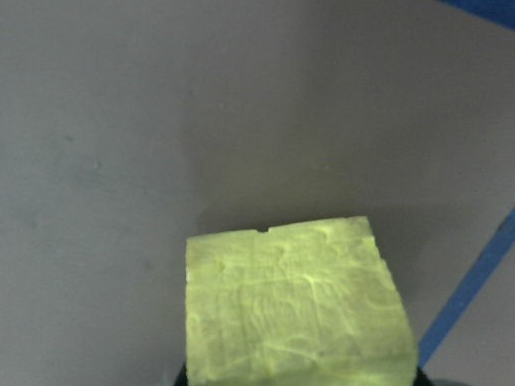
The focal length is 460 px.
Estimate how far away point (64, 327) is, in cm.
18.7
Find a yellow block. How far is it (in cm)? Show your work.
Location: (294, 323)
Edges: (185, 322), (409, 322)
Size in the image = 409 − 185 = 224 px
Real size ≈ 6.0 cm
Depth = focal length × real size / size in the image = 460 × 6.0 / 224 = 12.3 cm
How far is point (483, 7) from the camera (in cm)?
13.6
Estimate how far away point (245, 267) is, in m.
0.139
